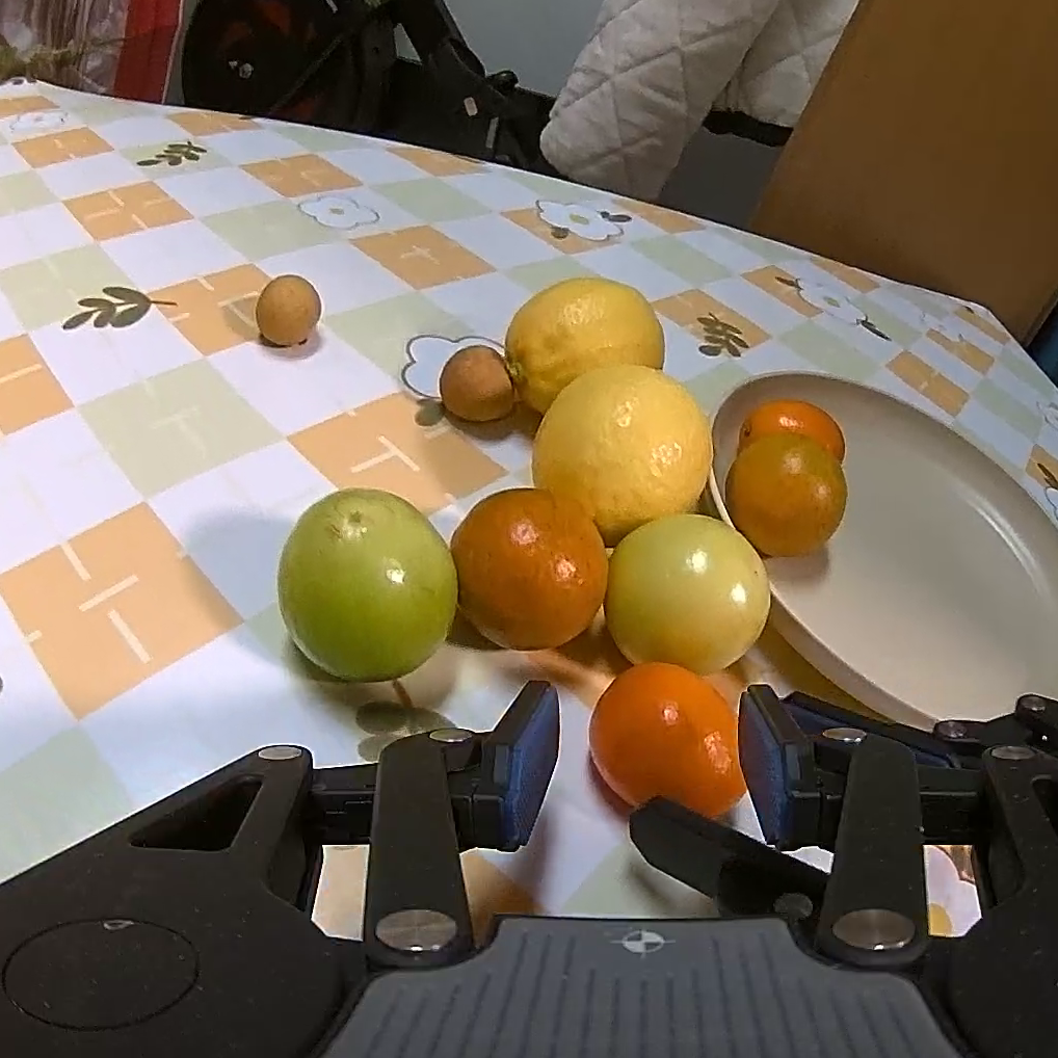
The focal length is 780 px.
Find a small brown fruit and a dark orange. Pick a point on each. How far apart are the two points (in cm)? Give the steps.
Small brown fruit: pixel (475, 385), depth ≈ 26.5 cm
Dark orange: pixel (775, 418), depth ≈ 30.1 cm
Gap in the image plane ≈ 11.1 cm
Depth gap = 30.1 - 26.5 = 3.6 cm
Distance = √(gap in the image plane² + depth gap²) = √(11.1² + 3.6²) = 11.7 cm
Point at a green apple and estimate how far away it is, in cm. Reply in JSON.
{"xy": [365, 577], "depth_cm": 16.7}
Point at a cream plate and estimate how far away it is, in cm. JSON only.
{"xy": [949, 601], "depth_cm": 30.5}
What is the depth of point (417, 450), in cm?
25.9
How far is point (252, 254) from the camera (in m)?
0.307
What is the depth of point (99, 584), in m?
0.174
